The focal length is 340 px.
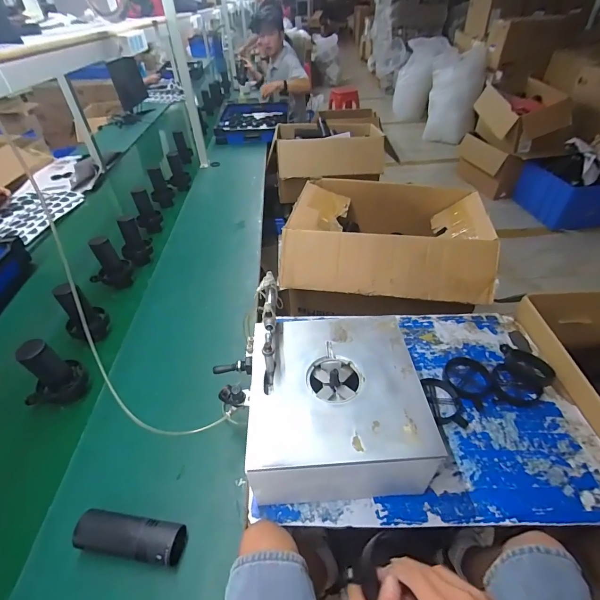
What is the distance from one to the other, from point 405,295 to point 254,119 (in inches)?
79.06

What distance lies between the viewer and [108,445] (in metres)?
0.654

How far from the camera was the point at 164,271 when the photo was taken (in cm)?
111.2

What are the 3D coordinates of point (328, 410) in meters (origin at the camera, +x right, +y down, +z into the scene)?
(0.048, 0.185, 0.562)

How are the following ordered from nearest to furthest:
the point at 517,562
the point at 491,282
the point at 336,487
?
1. the point at 517,562
2. the point at 336,487
3. the point at 491,282

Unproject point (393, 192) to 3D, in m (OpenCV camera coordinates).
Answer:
(0.362, -0.415, 1.299)

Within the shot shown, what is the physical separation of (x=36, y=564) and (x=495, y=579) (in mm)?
698

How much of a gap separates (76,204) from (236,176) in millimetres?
745

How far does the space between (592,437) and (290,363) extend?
62.2cm

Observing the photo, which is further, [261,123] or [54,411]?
[261,123]

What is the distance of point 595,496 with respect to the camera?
1.957ft

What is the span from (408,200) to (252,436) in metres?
1.073

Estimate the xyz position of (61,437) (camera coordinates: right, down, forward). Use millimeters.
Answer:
(-515, 296, 725)

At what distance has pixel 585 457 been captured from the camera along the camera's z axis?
64.8cm

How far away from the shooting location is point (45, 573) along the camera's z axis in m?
0.523

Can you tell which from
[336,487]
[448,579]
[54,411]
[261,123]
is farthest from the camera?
[261,123]

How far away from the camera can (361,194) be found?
1.344 m

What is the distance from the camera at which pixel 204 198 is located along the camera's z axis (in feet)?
4.992

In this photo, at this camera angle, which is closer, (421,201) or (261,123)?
(421,201)

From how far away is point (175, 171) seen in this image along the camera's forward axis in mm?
1595

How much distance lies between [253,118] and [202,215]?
136.4 centimetres

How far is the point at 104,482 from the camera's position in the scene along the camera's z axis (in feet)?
2.024

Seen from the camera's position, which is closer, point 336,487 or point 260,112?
point 336,487
